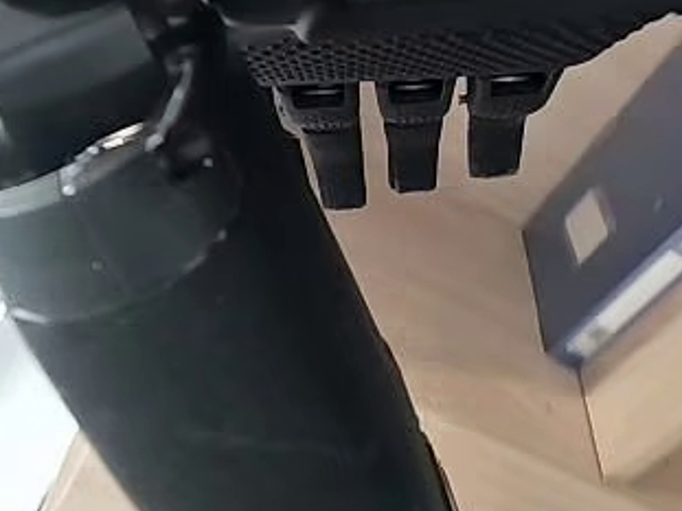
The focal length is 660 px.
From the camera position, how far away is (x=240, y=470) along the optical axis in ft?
0.221

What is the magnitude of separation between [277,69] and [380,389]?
41 mm

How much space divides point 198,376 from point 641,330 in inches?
20.83

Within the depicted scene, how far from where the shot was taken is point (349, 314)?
0.232 feet

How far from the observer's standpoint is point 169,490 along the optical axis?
6.9 cm

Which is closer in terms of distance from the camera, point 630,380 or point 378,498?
point 378,498

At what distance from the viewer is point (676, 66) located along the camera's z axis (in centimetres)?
60.5

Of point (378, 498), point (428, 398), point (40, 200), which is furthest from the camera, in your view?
point (428, 398)

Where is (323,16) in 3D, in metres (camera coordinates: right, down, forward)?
(-0.002, -0.022, 0.061)

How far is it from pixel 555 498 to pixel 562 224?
29.5 cm

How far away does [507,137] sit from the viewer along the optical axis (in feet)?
0.479

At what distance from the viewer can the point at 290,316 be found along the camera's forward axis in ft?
0.205

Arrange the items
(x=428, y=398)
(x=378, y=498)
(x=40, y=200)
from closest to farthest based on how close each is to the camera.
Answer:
1. (x=40, y=200)
2. (x=378, y=498)
3. (x=428, y=398)

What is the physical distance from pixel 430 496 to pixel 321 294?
0.114 feet

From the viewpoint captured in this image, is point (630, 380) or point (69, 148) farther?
point (630, 380)

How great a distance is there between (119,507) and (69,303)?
1.159 ft

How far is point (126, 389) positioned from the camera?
61mm

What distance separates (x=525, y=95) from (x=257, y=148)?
7.3 centimetres

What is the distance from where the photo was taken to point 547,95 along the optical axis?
0.124m

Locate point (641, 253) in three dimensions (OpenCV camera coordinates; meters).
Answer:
(0.242, -0.002, 0.537)

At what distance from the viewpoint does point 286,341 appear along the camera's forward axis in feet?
0.205

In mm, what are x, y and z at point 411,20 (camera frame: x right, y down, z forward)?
(7, -22, 62)

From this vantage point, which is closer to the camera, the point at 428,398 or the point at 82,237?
the point at 82,237
